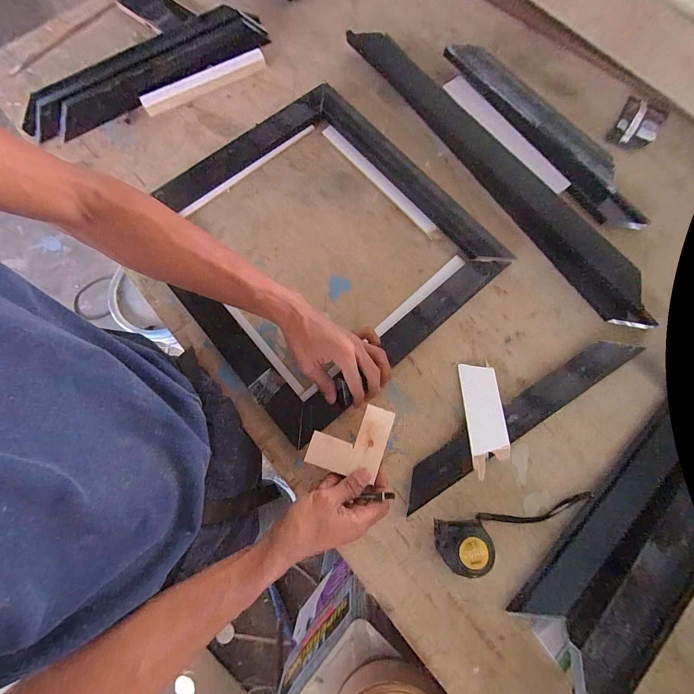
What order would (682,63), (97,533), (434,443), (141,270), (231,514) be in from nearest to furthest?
(97,533)
(141,270)
(231,514)
(434,443)
(682,63)

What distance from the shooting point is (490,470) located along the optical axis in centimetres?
44.6

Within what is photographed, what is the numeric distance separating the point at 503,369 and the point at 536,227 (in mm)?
221

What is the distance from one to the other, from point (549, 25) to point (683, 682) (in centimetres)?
94.0

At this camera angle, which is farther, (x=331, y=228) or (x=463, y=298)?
(x=331, y=228)

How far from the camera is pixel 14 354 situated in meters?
0.207

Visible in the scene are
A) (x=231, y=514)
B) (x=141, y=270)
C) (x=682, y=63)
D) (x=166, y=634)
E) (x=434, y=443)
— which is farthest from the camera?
(x=682, y=63)

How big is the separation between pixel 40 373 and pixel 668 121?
2.759 feet

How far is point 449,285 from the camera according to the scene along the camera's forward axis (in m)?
0.480

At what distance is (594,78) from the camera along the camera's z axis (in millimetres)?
523

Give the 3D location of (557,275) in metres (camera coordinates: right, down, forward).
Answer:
(0.322, -0.109, 0.493)

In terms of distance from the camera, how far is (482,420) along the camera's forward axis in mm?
442

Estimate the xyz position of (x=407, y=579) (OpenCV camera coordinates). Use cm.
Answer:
(7.8, 30.0, 41.5)

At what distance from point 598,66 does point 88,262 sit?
171.0 centimetres

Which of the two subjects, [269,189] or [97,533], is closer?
[97,533]

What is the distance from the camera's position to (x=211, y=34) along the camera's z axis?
56.6 cm

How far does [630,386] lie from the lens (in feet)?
1.479

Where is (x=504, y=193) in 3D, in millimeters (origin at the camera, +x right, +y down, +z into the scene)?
(246, -240, 503)

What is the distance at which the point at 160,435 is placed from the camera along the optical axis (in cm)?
30.3

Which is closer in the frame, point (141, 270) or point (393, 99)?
point (141, 270)

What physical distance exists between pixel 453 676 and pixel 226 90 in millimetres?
939

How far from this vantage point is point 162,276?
36.2 cm

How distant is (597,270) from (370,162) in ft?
1.250
